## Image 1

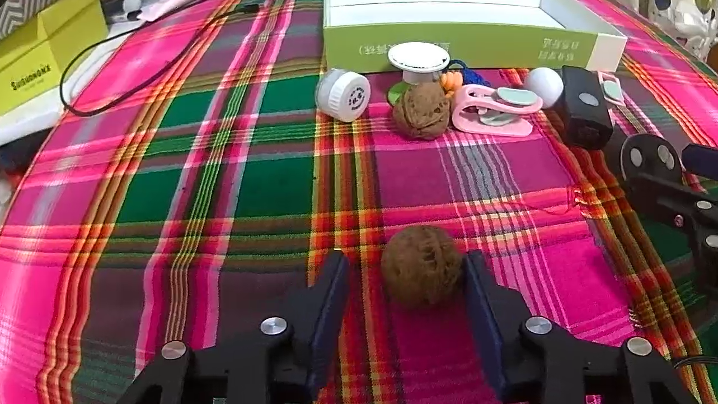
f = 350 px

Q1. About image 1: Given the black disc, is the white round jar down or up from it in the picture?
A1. up

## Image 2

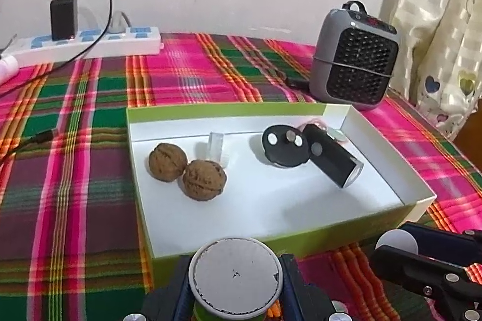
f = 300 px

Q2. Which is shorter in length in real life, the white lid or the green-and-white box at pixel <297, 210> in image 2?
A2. white lid

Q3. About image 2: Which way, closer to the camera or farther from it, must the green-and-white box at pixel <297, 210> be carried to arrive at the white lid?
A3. closer

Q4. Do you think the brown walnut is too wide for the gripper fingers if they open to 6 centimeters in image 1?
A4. nope

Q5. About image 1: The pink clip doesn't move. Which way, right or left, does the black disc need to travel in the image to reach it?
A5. left

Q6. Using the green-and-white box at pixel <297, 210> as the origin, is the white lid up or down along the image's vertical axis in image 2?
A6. down

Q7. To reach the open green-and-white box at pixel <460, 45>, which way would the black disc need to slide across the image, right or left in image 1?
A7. left

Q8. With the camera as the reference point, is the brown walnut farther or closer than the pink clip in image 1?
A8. closer

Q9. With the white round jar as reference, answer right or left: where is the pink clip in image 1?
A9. right

